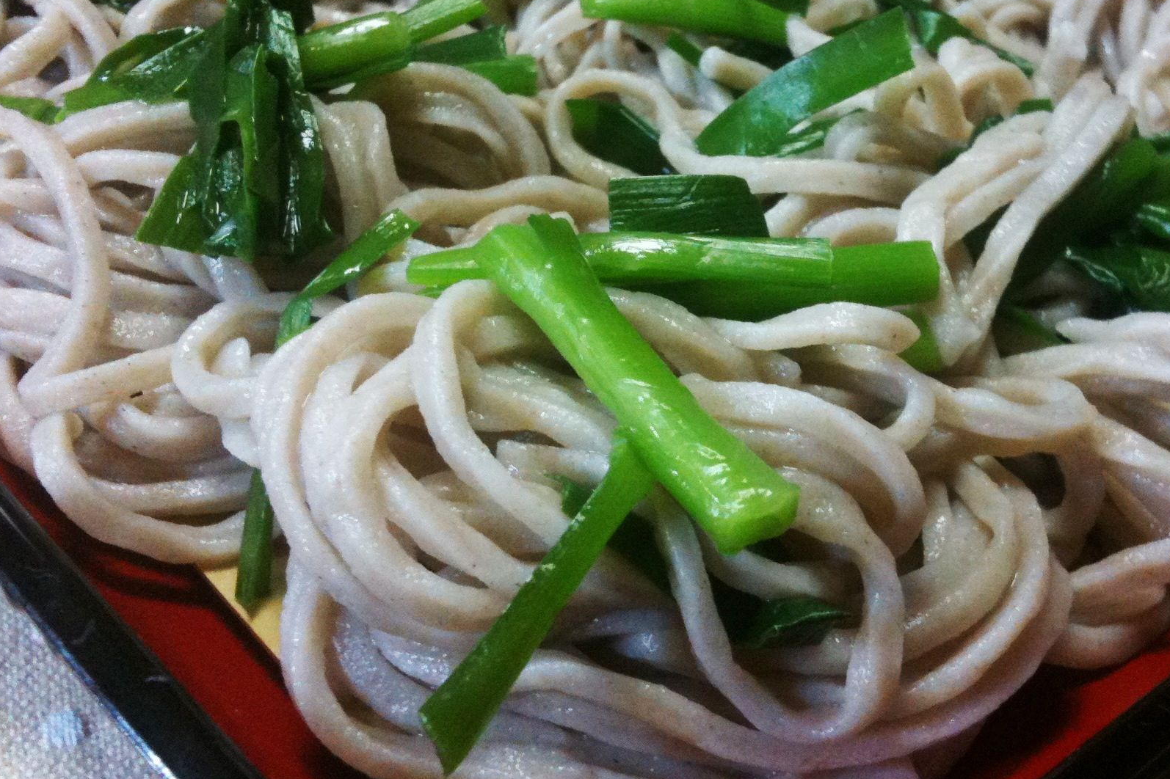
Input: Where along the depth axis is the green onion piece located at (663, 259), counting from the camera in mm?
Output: Estimated at 135mm.
